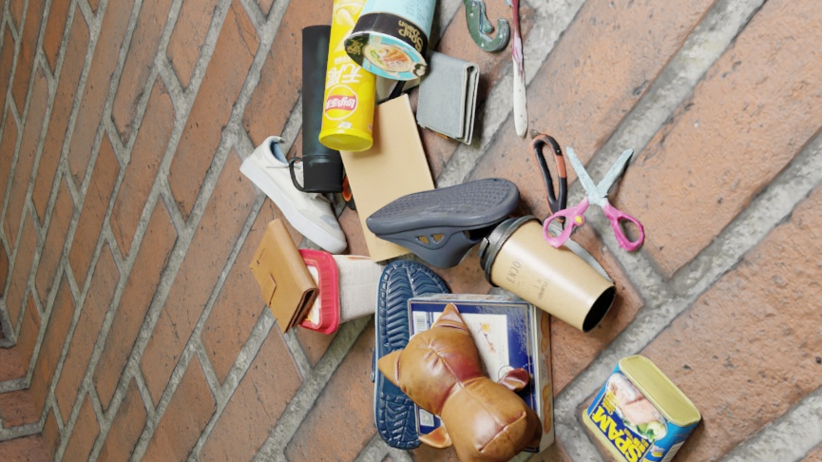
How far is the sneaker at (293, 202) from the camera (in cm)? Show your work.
Edges: (254, 150), (346, 247)
Physical size across the view ≈ 21.2 cm
Size in pixels = √((346 − 254)² + (247 − 150)²) = 134 px
Focal length ≈ 870 px
Distance from the camera = focal length × physical size ÷ size in pixels = 870 × 21.2 ÷ 134 = 137.6 cm
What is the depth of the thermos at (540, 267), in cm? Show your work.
Edges: (490, 233), (599, 322)
Physical size across the view ≈ 15.6 cm
Size in pixels = √((599 − 490)² + (322 − 233)²) = 141 px
Distance from the camera = focal length × physical size ÷ size in pixels = 870 × 15.6 ÷ 141 = 96.3 cm
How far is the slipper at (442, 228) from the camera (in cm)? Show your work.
Edges: (367, 227), (520, 196)
Physical size across the view ≈ 19.4 cm
Size in pixels = √((520 − 367)² + (227 − 196)²) = 156 px
Distance from the camera = focal length × physical size ÷ size in pixels = 870 × 19.4 ÷ 156 = 108.2 cm
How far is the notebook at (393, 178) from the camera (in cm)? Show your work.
Edges: (406, 95), (378, 261)
Physical size across the view ≈ 23.3 cm
Size in pixels = √((406 − 378)² + (261 − 95)²) = 168 px
Distance from the camera = focal length × physical size ÷ size in pixels = 870 × 23.3 ÷ 168 = 120.7 cm
